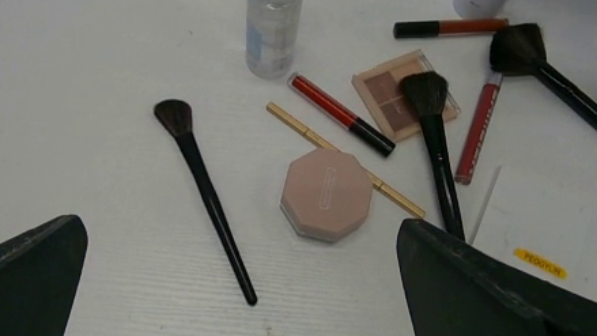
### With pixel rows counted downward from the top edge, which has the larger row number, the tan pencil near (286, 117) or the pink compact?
the pink compact

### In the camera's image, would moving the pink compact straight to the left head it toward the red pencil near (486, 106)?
no

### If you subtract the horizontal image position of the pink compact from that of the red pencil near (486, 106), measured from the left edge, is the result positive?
yes

